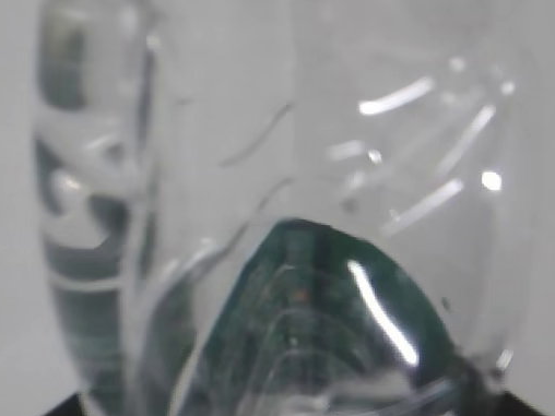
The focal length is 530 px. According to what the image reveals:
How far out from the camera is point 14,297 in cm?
32.7

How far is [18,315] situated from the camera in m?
0.33

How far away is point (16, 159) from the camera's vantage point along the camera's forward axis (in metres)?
0.32

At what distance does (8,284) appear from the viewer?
320 mm

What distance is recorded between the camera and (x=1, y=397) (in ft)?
1.06

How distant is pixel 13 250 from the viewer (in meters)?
0.32

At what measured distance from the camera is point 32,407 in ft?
1.16

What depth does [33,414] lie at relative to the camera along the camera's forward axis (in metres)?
0.35

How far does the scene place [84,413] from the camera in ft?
0.25
